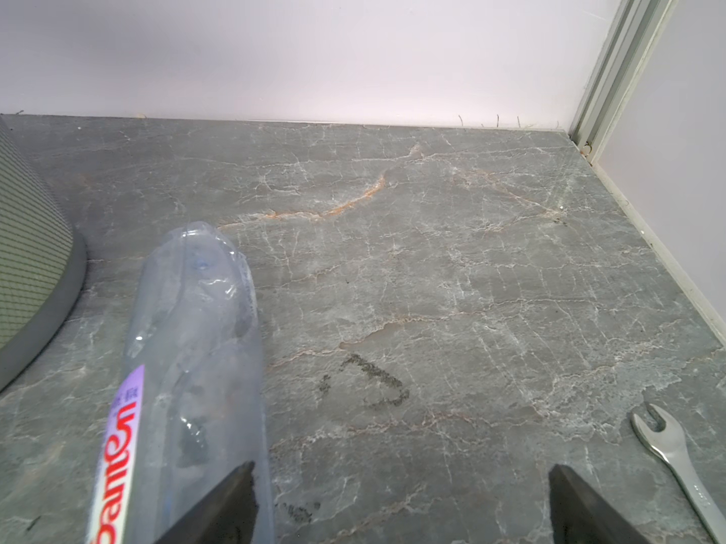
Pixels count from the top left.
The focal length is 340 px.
<question>From the jaws, how far left or right is the steel wrench @ [682, 473]? Round it. Don't use digits.</question>
<answer>right thirteen centimetres</answer>
<question>Given the gripper's current pointing direction, how far ahead of the fingertips is the steel wrench @ [682, 473]? Round it. Don't use digits.</question>
<answer>five centimetres</answer>
